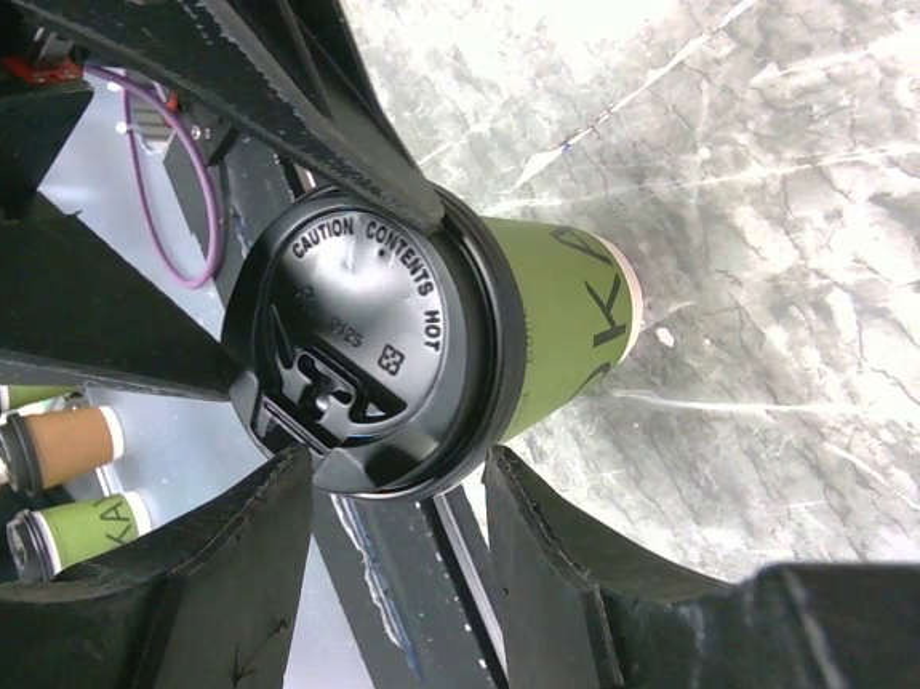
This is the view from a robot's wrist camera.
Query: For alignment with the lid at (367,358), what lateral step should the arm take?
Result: Left by 0.8 centimetres.
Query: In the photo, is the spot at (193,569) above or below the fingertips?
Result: Below.
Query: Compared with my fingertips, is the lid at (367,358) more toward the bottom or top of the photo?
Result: Top.
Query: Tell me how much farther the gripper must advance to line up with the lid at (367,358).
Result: Roughly 2.5 centimetres.
